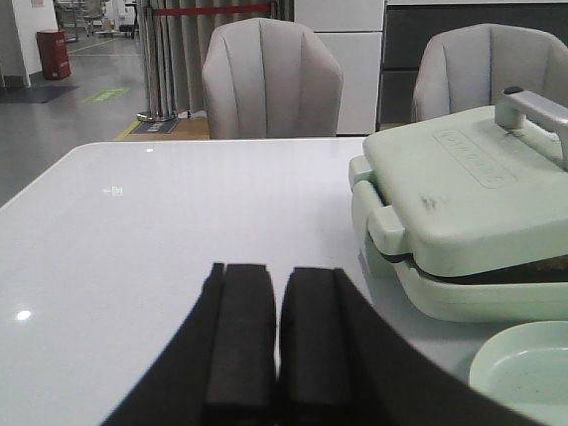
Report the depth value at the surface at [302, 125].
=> Seen from the camera, the surface at [302, 125] lies at a depth of 173.9 cm.
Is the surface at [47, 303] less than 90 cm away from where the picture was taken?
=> yes
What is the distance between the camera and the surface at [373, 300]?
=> The depth of the surface at [373, 300] is 43.7 cm.
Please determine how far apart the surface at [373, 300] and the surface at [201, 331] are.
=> The Euclidean distance from the surface at [373, 300] to the surface at [201, 331] measures 36.7 cm.
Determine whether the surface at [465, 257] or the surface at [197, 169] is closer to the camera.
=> Looking at the surface at [465, 257] and the surface at [197, 169], what sits nearer the lens is the surface at [465, 257].
